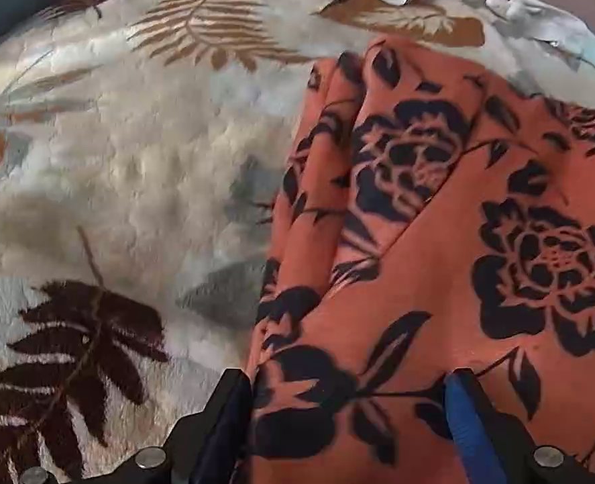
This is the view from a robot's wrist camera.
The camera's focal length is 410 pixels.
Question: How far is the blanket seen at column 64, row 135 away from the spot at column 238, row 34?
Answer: They're about 14.7 cm apart.

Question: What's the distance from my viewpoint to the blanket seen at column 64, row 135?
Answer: Depth: 20.2 cm.

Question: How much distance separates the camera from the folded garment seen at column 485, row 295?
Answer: 11.8 cm from the camera.

